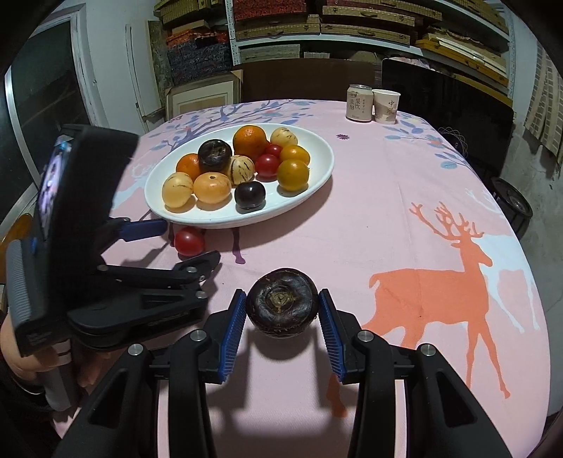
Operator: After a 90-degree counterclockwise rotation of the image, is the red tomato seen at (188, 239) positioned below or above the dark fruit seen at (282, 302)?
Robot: below
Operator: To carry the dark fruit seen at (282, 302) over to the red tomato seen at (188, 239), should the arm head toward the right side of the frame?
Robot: no
